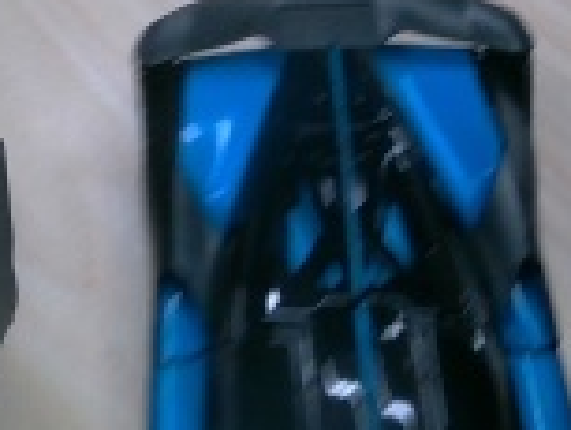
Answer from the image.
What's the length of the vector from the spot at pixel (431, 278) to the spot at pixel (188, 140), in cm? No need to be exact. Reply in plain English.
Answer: In the real scene, the spot at pixel (431, 278) and the spot at pixel (188, 140) are separated by 4 centimetres, point to point.
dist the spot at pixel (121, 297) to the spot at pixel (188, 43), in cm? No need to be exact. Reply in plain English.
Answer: From the spot at pixel (121, 297) to the spot at pixel (188, 43) it is 5 centimetres.
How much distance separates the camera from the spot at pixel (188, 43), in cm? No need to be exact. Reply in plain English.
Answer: The spot at pixel (188, 43) lies at roughly 14 centimetres from the camera.
